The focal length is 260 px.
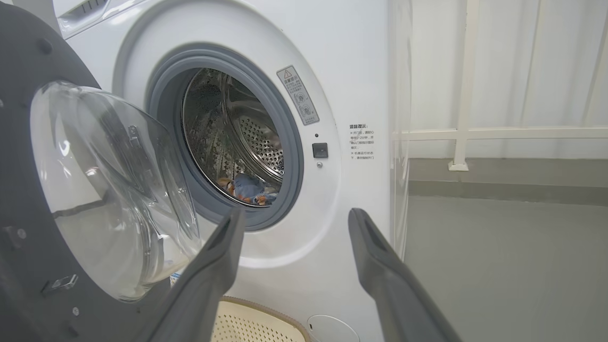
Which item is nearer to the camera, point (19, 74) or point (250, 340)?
point (19, 74)

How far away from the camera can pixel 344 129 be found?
347 mm

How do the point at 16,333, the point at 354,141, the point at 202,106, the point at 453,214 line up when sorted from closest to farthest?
the point at 16,333, the point at 354,141, the point at 202,106, the point at 453,214

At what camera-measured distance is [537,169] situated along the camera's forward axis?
1077 mm

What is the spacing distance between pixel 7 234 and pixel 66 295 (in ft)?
0.217

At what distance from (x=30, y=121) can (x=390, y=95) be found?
0.352 metres

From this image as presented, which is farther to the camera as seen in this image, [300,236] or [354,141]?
[300,236]

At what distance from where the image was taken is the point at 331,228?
16.25 inches

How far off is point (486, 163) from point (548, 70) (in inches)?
15.72

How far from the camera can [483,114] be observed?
45.04 inches

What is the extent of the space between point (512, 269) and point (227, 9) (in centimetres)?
91.3

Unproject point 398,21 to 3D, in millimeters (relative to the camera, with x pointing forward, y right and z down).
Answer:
(316, 106, -168)

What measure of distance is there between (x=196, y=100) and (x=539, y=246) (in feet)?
3.477

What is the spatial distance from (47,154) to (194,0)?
11.02 inches

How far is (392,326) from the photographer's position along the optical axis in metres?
0.065

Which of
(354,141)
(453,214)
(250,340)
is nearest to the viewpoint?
(354,141)

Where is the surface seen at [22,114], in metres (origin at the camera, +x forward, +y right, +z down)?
(0.200, -0.233, -0.048)

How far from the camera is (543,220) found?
0.909 metres

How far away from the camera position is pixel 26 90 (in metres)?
0.217

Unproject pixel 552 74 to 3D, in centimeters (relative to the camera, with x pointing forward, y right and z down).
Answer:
(101.1, 91.2, -35.5)

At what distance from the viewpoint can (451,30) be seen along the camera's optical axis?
1087 millimetres

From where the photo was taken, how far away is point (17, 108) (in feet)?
0.651

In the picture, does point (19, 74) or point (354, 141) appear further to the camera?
point (354, 141)
